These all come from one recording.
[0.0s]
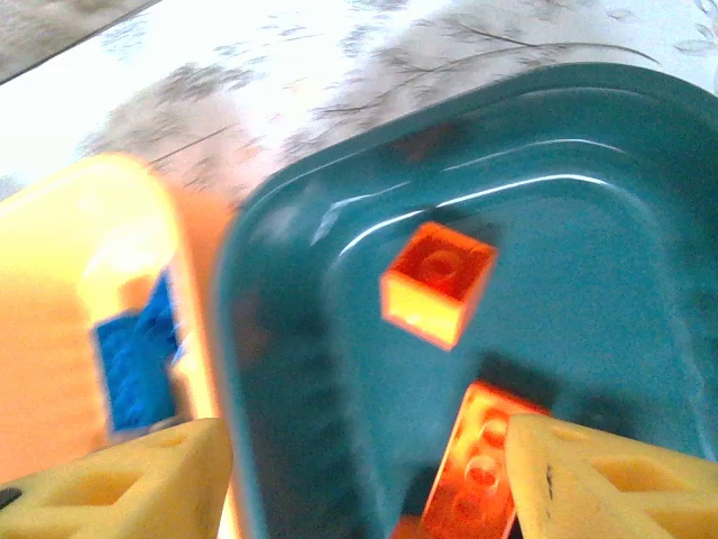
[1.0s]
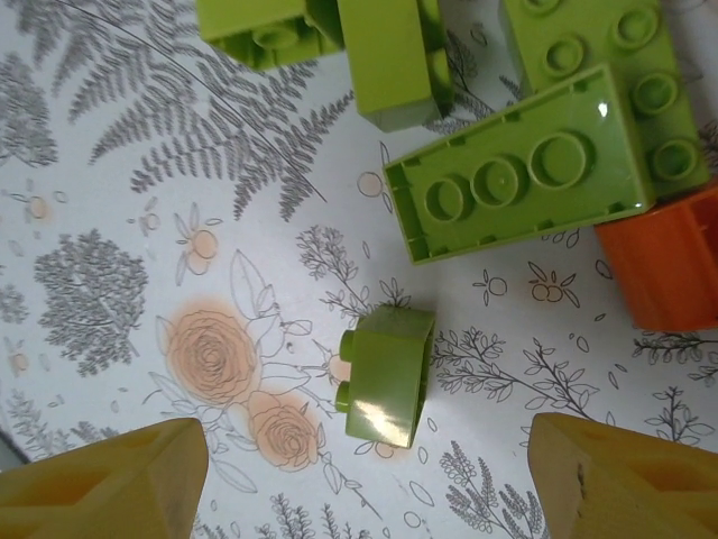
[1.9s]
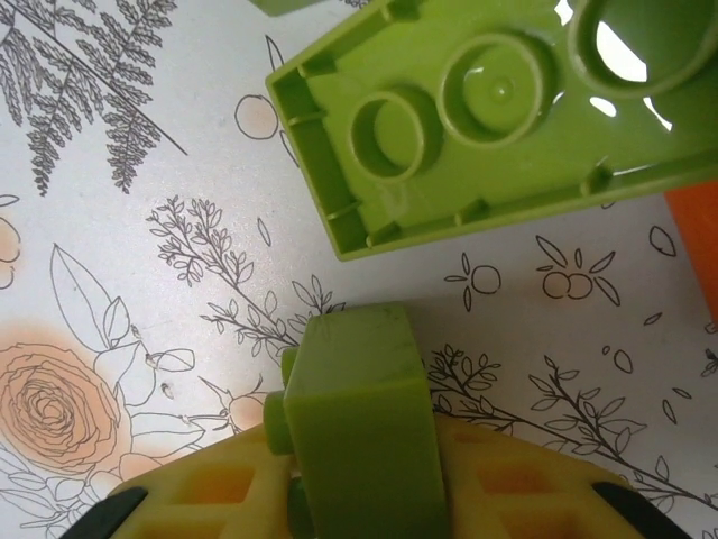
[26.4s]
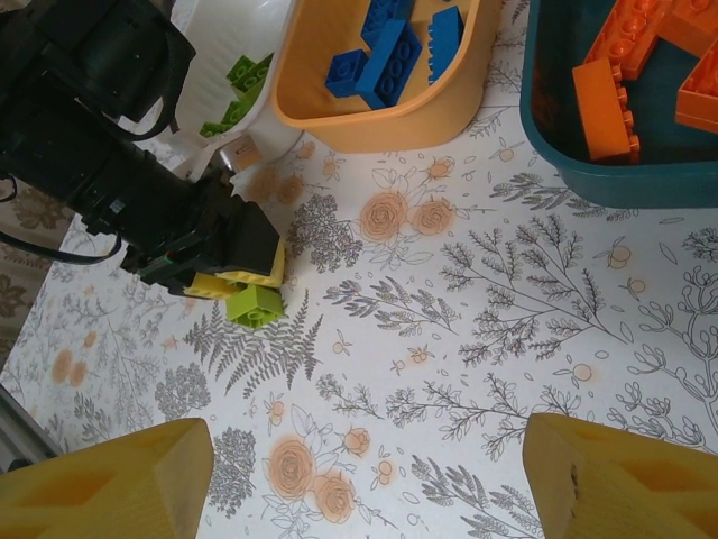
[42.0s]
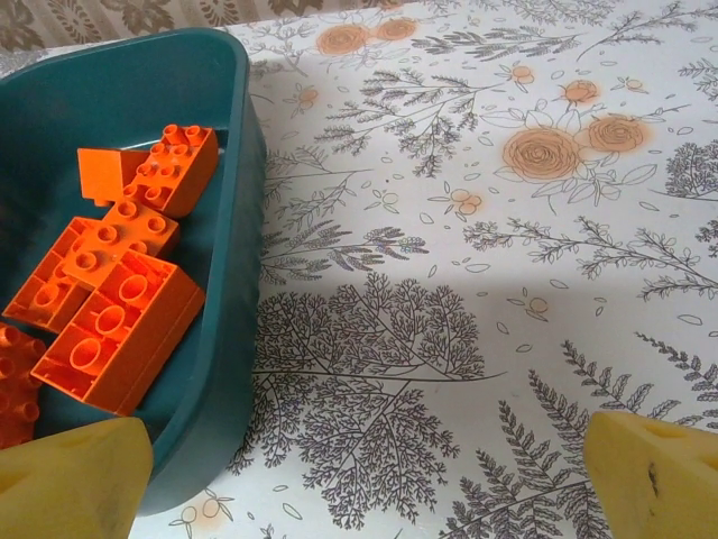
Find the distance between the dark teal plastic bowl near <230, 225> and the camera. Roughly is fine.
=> 157 millimeters.
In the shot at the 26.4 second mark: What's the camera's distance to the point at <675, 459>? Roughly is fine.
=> 70 millimeters.
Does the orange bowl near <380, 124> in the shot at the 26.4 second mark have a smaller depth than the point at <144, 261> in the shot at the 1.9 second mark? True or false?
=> False.
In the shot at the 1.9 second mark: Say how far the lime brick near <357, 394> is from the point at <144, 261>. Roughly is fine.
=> 59 millimeters.
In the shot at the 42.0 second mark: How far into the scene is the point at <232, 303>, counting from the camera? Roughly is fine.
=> 162 millimeters.
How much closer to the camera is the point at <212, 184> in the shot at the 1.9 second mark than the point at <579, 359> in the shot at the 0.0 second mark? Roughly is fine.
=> 78 millimeters.
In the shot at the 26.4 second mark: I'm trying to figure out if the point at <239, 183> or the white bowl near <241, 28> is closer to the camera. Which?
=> The point at <239, 183>.
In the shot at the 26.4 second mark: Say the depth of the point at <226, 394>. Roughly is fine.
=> 361 millimeters.
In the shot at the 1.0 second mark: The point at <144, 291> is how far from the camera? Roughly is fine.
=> 174 millimeters.
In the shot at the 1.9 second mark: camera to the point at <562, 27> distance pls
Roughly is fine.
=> 47 millimeters.
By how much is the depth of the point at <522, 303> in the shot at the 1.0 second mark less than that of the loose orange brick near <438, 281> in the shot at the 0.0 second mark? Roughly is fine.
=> 24 millimeters.
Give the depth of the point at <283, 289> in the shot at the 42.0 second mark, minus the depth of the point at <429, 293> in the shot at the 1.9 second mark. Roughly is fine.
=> 134 millimeters.
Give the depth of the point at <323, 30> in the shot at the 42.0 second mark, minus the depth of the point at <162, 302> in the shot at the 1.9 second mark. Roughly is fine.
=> 244 millimeters.
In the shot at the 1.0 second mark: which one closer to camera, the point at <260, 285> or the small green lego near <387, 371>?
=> The small green lego near <387, 371>.
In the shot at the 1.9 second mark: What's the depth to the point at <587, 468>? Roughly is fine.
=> 67 millimeters.
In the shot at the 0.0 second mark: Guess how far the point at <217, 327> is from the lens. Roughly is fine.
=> 159 millimeters.
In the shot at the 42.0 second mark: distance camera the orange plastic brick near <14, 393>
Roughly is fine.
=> 191 millimeters.
